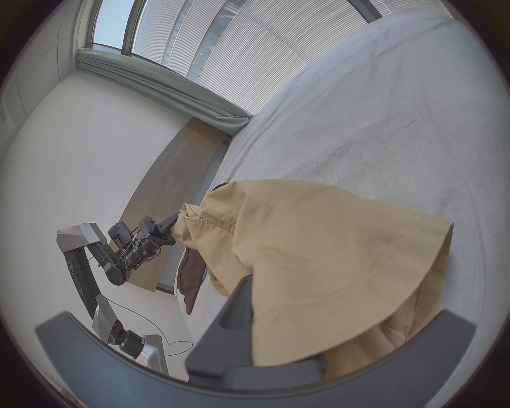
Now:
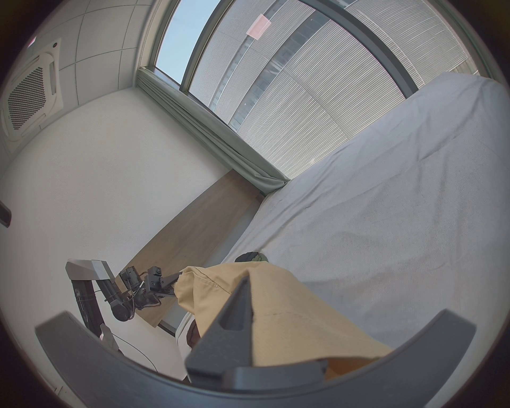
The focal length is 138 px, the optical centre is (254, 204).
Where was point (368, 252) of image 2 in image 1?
[324, 135]
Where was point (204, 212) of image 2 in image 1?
[171, 165]
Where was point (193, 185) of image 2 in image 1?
[154, 142]
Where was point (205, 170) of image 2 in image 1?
[165, 125]
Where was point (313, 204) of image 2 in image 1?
[273, 123]
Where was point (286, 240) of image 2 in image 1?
[250, 162]
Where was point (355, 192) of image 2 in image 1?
[311, 98]
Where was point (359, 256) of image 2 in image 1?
[315, 142]
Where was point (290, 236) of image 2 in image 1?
[253, 156]
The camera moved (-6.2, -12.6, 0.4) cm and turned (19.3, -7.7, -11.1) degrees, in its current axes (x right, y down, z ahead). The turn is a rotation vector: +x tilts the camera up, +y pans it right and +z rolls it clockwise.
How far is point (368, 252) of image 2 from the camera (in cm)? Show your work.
Same point in image 1: (324, 135)
Lens distortion: too large to triangulate
Depth ≈ 23.5 cm
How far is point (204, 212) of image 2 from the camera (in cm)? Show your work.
Same point in image 1: (171, 165)
Lens distortion: too large to triangulate
Depth ≈ 109.2 cm
